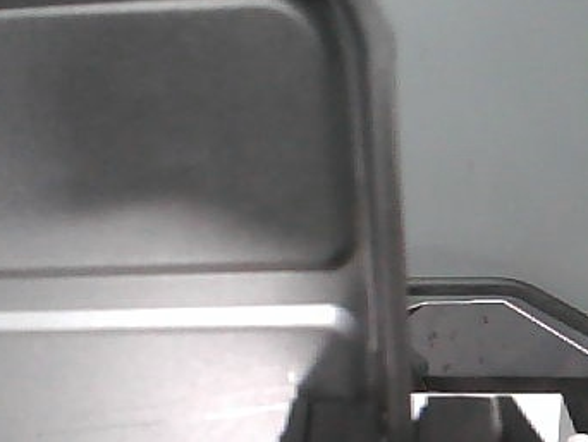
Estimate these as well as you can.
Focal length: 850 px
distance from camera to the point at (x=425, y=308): 118.4 centimeters
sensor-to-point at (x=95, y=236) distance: 12.8 centimeters
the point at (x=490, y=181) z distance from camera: 92.4 centimeters
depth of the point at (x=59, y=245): 13.0 centimeters
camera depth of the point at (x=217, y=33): 12.3 centimeters
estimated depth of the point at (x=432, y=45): 94.0 centimeters
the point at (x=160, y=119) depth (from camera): 12.5 centimeters
